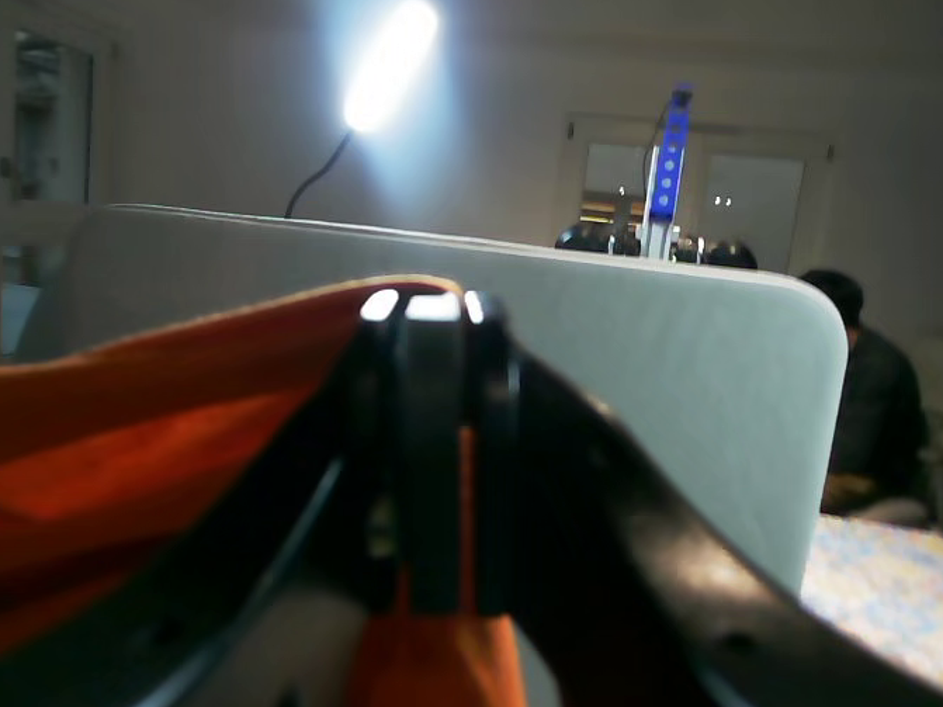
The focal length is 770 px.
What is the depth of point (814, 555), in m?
1.16
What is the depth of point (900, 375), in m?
2.49
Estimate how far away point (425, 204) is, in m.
3.58
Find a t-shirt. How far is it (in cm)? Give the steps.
Location: (880, 433)
Endpoints: (872, 478), (896, 347)
Apparent span = sqrt((896 - 872)^2 + (478 - 347)^2) = 133 px
Physical span: about 44.3 cm
Distance = focal length * physical span / apparent span = 770 * 44.3 / 133 = 256.5 cm
